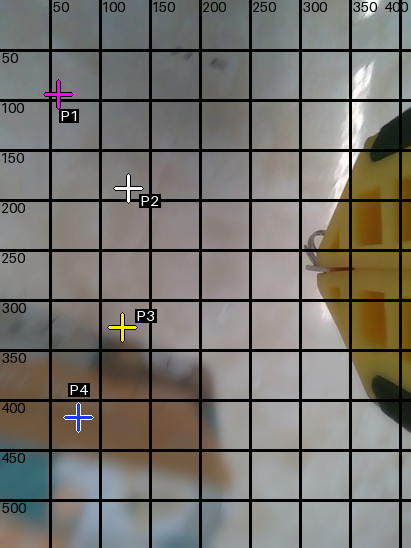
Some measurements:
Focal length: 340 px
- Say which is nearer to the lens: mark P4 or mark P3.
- Mark P4 is closer.
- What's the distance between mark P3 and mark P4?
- Straight line: 2.2 in.
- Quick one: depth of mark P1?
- Its depth is about 5.0 in.
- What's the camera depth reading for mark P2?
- Estimated at 5.7 in.
